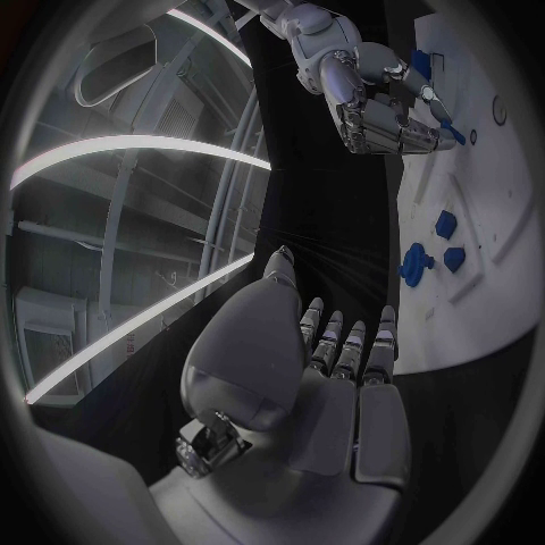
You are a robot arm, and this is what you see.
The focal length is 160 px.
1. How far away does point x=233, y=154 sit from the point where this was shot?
179.1 centimetres
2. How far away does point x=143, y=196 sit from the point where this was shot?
145.9 centimetres
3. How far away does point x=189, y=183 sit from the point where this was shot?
207.9 centimetres
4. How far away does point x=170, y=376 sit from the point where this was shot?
59.7 centimetres
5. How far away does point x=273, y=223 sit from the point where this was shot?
159.3 centimetres
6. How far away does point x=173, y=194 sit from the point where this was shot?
193.8 centimetres
